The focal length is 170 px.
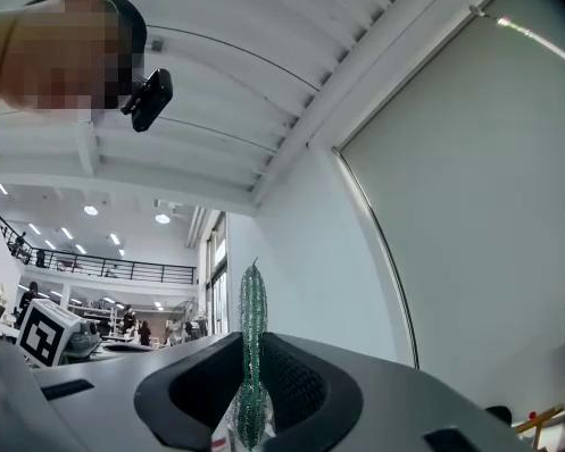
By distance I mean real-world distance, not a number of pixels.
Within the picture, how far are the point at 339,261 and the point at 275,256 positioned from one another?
2.515 feet

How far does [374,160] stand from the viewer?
4.033ft

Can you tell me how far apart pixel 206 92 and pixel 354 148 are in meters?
1.296

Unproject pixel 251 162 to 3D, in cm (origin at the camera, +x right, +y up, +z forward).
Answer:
(-33.4, 71.9, 188.9)

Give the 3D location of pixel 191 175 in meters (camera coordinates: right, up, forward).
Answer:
(-1.029, 0.606, 1.795)

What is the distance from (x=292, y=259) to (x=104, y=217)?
6.083m

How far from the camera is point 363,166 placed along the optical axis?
4.285ft

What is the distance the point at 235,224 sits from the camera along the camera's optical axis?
284.3 cm

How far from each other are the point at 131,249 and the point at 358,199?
6205 mm

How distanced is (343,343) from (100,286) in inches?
257.34

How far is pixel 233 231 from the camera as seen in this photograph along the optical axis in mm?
2883

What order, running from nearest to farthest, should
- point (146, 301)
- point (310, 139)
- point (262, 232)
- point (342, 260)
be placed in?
1. point (342, 260)
2. point (310, 139)
3. point (262, 232)
4. point (146, 301)

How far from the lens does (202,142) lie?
1519 millimetres

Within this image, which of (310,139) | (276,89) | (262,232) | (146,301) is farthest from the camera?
(146,301)

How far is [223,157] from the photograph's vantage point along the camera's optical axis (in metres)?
1.728

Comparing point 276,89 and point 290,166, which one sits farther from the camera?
point 290,166

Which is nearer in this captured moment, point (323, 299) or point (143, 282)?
point (323, 299)

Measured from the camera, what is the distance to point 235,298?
236.4cm

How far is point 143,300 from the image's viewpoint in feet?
13.385

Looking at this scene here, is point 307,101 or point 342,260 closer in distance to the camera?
point 342,260

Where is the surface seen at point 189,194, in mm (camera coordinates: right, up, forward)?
(-1001, 359, 1701)

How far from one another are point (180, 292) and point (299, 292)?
17.237 feet

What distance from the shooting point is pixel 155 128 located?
1.222m
